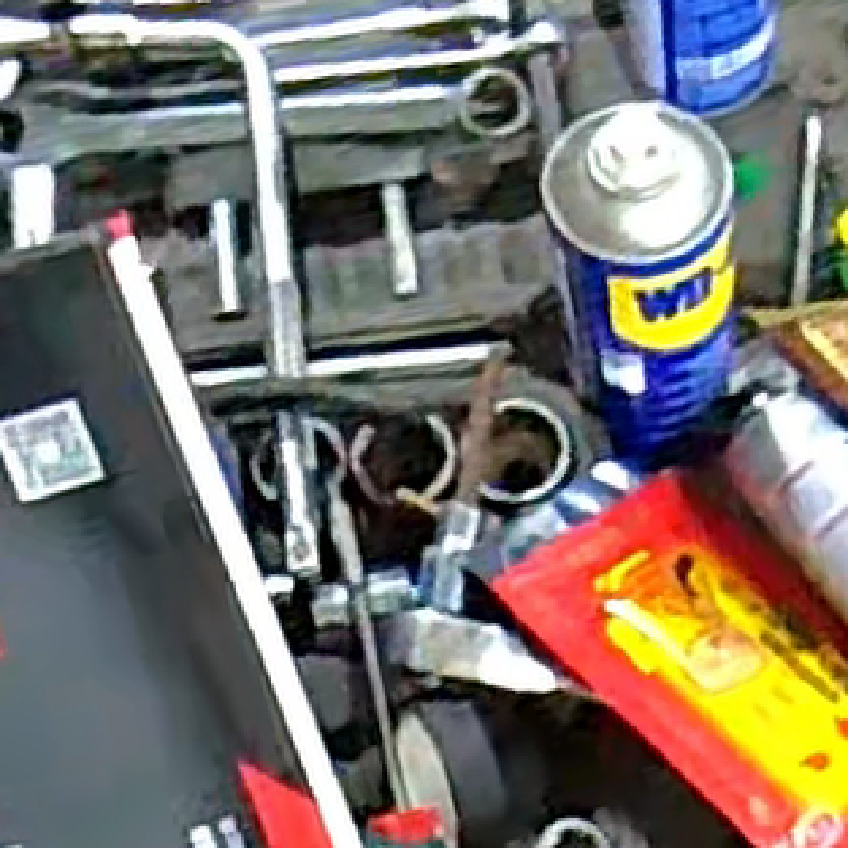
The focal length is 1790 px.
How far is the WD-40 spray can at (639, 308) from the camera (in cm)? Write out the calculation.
Edges: (620, 103), (688, 441)
Physical span: about 12.3 cm
Span in pixels = sqrt((688 - 620)^2 + (441 - 103)^2) = 345 px
Distance = focal length * physical span / span in pixels = 1790 * 12.3 / 345 = 63.8 cm
